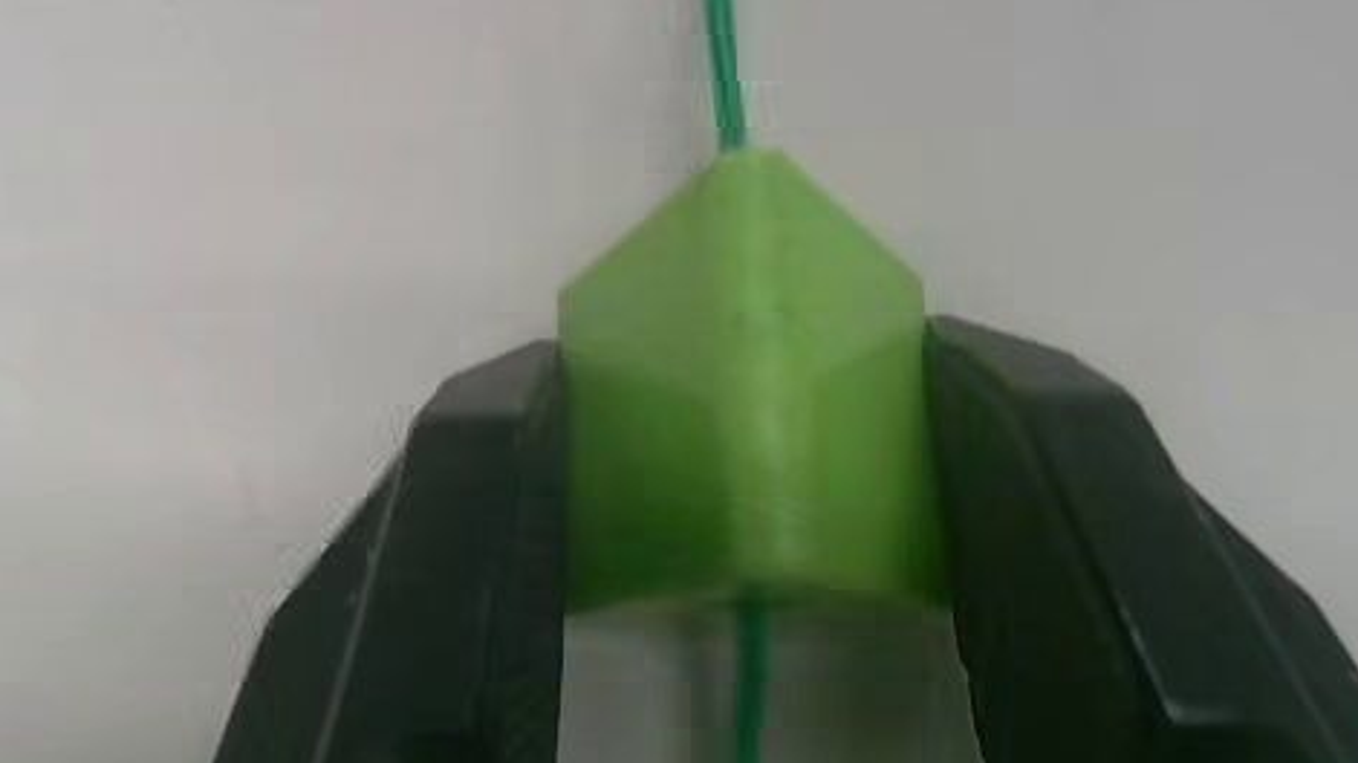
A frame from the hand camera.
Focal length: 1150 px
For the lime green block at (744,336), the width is 1.1 inches.
